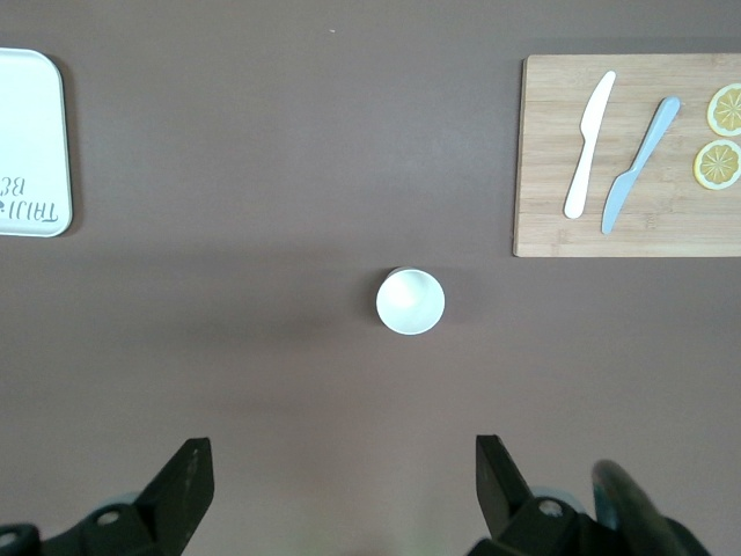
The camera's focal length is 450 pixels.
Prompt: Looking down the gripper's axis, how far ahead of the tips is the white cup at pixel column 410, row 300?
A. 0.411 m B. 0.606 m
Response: A

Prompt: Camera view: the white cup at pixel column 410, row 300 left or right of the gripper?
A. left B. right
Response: B

